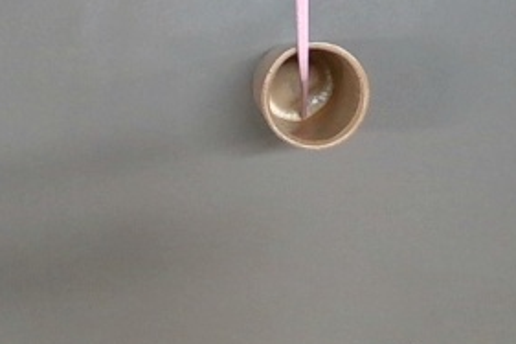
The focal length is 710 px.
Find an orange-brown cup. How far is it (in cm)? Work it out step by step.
Pixel: (336, 103)
Opposite edges: (254, 96), (368, 96)
Size in pixels = 368 - 254 = 114 px
True size ~ 9.1 cm
Depth = focal length * true size / size in pixels = 710 * 9.1 / 114 = 56.7 cm
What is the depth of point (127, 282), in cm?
68.2
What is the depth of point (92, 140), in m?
0.666
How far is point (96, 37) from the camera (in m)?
0.654
